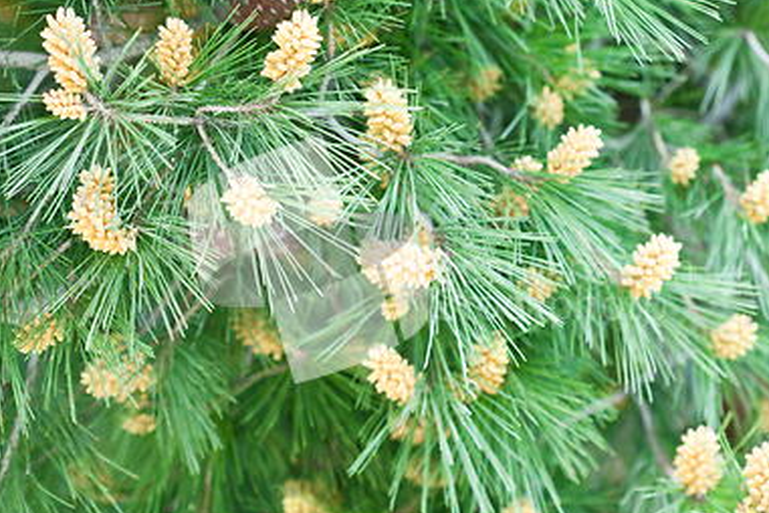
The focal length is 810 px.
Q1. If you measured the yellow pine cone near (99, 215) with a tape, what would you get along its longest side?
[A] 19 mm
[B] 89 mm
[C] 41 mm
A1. C

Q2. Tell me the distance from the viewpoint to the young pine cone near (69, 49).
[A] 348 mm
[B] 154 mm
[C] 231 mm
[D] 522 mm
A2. A

